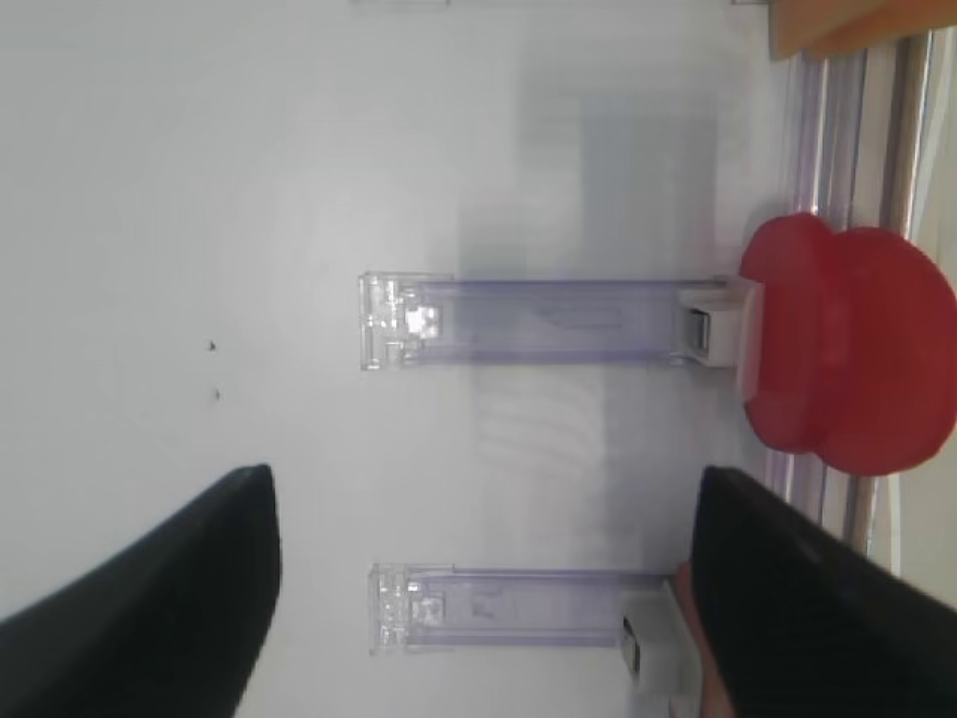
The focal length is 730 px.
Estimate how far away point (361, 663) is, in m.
0.326
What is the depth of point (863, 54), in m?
0.275
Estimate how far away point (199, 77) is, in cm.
28.2
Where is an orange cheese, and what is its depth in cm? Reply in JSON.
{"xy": [854, 29], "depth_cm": 23.7}
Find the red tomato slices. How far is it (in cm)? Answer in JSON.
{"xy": [845, 344], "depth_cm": 21.2}
